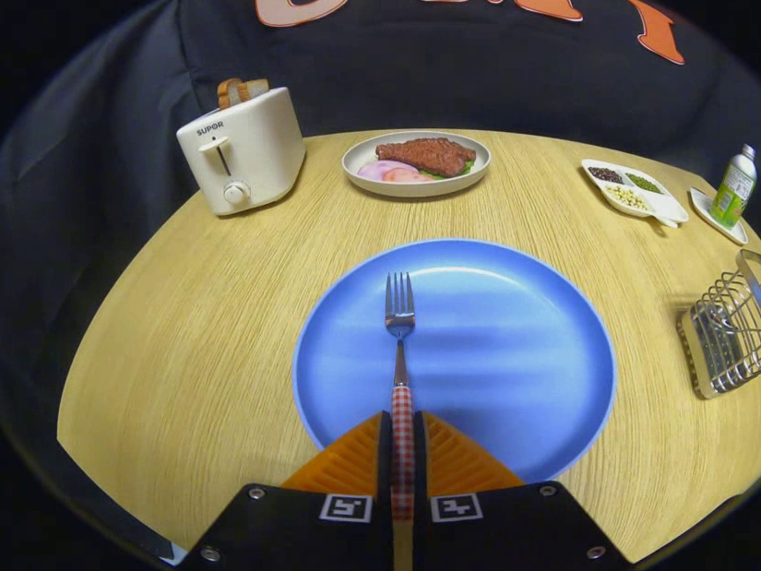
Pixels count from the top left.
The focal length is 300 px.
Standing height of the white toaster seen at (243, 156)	0.15 m
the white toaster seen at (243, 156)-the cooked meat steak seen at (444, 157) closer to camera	The white toaster
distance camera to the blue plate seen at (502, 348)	0.19 m
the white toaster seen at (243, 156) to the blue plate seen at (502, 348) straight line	0.35 m
